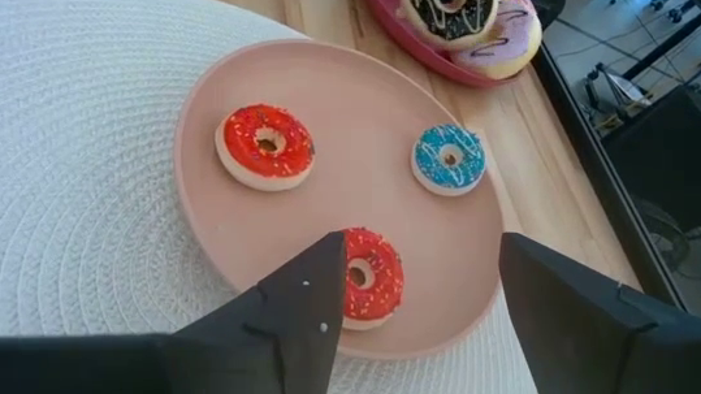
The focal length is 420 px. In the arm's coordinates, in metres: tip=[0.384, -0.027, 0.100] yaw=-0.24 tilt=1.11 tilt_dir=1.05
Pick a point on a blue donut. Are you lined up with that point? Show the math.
Blue donut: at (448, 159)
Spot straight below the gripper: (291, 358)
Gap right in the image: about 0.075 m
Gap up in the image: about 0.127 m
Image right, in the arm's axes = (cos(yaw), sin(yaw)) = (cos(-0.24), sin(-0.24)) = (0.971, -0.238)
Image up, in the arm's axes = (-sin(yaw), cos(yaw)) = (0.238, 0.971)
Move = gap right * image right + gap up * image up = 0.075 * (0.971, -0.238) + 0.127 * (0.238, 0.971) = (0.103, 0.105) m
Goal = tip + move = (0.384, -0.027) + (0.103, 0.105) = (0.487, 0.078) m
Distance to move = sqrt(0.103^2 + 0.105^2) = 0.147 m
Lined up (within 0.02 m)? 0.147 >= 0.02, so no
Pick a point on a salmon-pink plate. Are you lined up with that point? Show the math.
Salmon-pink plate: at (211, 223)
Spot straight below the gripper: (291, 358)
Gap right in the image: about -0.049 m
Gap up in the image: about 0.048 m
Image right, in the arm's axes = (cos(yaw), sin(yaw)) = (cos(-0.24), sin(-0.24)) = (0.971, -0.238)
Image up, in the arm's axes = (-sin(yaw), cos(yaw)) = (0.238, 0.971)
Move = gap right * image right + gap up * image up = -0.049 * (0.971, -0.238) + 0.048 * (0.238, 0.971) = (-0.036, 0.058) m
Goal = tip + move = (0.384, -0.027) + (-0.036, 0.058) = (0.348, 0.031) m
Distance to move = sqrt((-0.036)^2 + 0.058^2) = 0.068 m
Lined up (within 0.02 m)? 0.068 >= 0.02, so no
